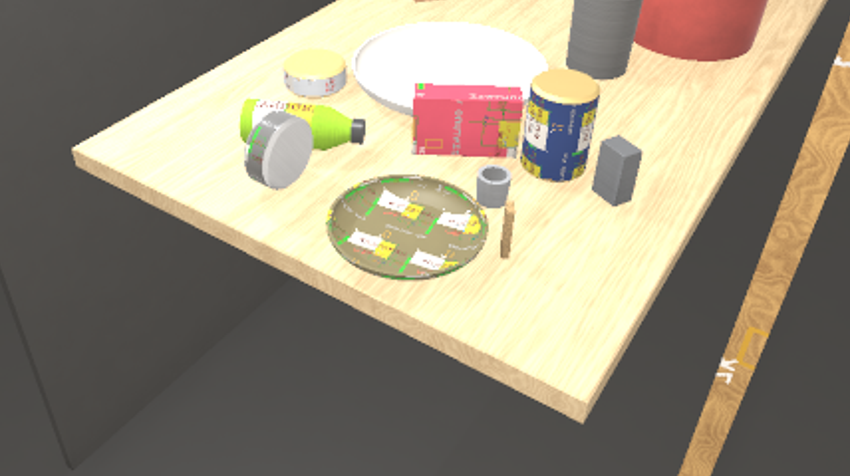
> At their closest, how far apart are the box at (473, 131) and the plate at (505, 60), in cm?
0.8
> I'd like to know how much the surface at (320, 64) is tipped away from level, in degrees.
1
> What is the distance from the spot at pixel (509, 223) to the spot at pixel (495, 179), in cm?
11.4
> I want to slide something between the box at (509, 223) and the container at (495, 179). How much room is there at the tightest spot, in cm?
6.1
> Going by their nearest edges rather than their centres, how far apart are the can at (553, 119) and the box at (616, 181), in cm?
2.2
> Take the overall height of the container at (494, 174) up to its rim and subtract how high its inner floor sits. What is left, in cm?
2.7
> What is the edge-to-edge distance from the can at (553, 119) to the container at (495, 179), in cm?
4.7
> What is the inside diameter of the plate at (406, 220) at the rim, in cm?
15.7
